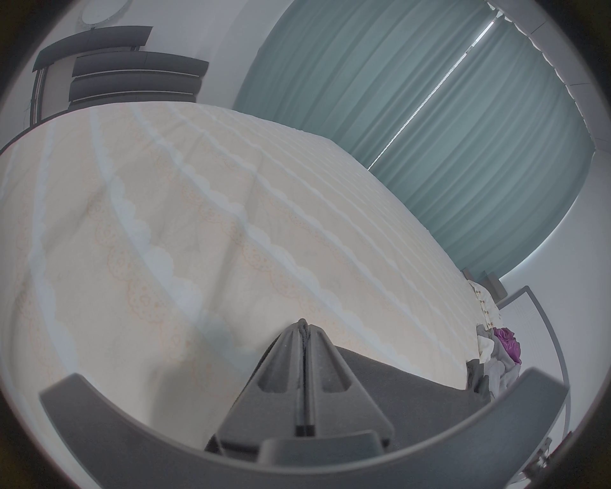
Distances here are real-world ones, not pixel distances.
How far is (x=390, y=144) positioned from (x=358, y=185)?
3.108 feet

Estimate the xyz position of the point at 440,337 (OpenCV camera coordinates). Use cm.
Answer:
(23.9, 16.5, 21.4)

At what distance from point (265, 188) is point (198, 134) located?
0.154 meters

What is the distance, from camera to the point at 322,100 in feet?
3.769

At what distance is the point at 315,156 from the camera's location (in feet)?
1.524

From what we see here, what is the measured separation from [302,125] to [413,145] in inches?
38.46

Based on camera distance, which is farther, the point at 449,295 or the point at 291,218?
the point at 449,295

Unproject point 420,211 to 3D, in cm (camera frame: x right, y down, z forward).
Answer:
(94.7, -26.9, 117.2)

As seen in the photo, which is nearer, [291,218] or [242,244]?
[242,244]

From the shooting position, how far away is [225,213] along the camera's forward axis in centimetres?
13.7

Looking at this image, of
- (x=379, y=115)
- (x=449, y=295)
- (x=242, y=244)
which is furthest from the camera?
(x=379, y=115)

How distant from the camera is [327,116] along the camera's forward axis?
119.4 cm

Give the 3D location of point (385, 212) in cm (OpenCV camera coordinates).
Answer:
(25.1, -9.9, 48.0)

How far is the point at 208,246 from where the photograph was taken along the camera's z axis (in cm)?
11.0

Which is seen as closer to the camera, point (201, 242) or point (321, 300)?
point (201, 242)

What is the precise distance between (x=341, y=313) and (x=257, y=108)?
209.5cm

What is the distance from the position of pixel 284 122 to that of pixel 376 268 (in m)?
1.719

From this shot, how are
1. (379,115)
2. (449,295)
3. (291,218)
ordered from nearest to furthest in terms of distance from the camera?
(291,218) → (449,295) → (379,115)

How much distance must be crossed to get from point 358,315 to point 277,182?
7.77 inches

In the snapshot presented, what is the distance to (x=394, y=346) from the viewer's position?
0.147m

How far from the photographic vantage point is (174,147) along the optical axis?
0.500 ft

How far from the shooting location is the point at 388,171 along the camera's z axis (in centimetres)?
116.4

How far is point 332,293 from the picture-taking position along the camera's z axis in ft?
0.489
